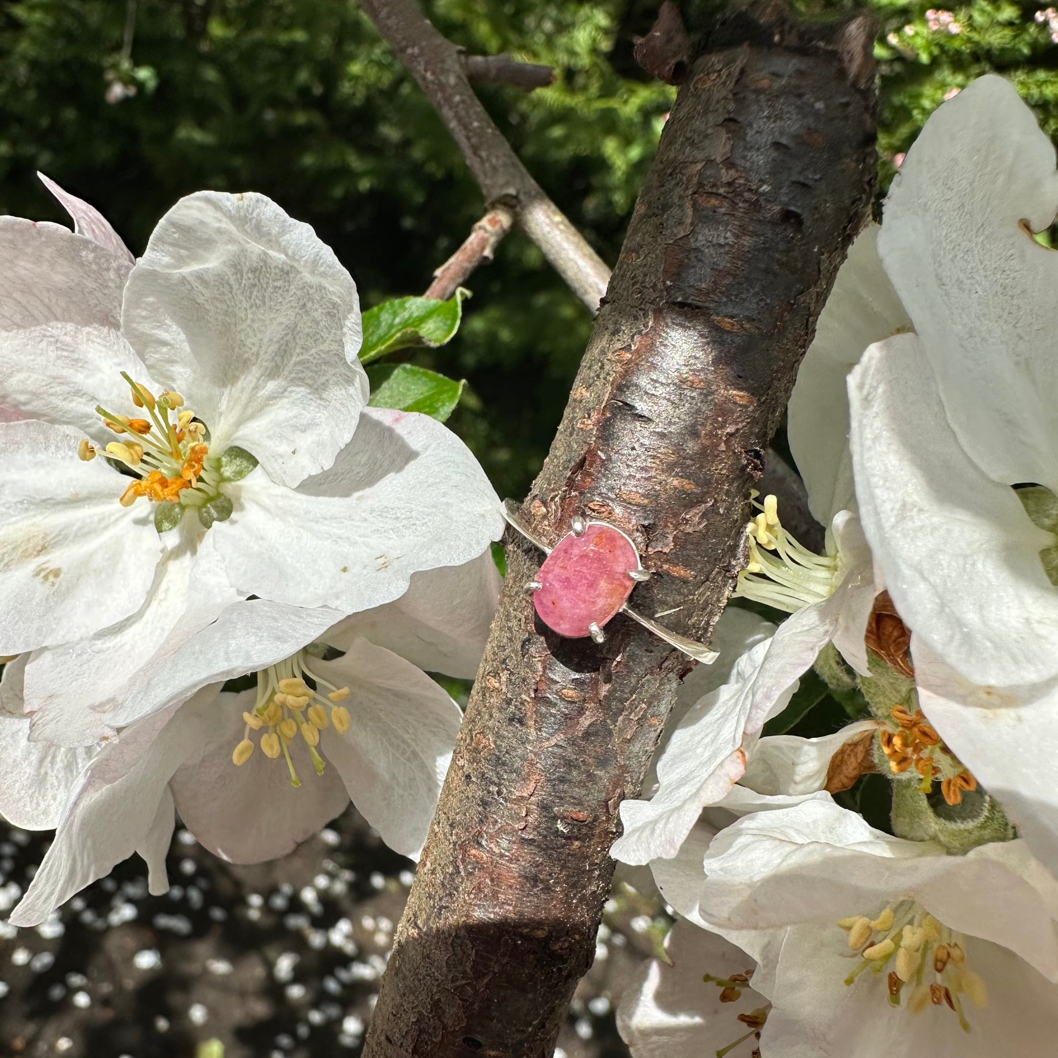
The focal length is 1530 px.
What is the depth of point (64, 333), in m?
0.117
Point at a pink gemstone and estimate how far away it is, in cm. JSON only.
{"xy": [585, 580], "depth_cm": 10.4}
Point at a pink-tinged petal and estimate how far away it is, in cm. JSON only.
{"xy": [251, 329], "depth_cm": 11.6}
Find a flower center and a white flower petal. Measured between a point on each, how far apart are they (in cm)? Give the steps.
Flower center: pixel (170, 458), depth: about 12.2 cm
White flower petal: pixel (829, 371), depth: about 11.0 cm
Offset in the image plane: about 5.0 cm
Depth offset = 12.2 - 11.0 = 1.2 cm
Total distance = sqrt(offset in the image plane^2 + depth offset^2) = sqrt(5.0^2 + 1.2^2) = 5.1 cm
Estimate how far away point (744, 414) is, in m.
0.107
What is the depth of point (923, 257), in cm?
9.5
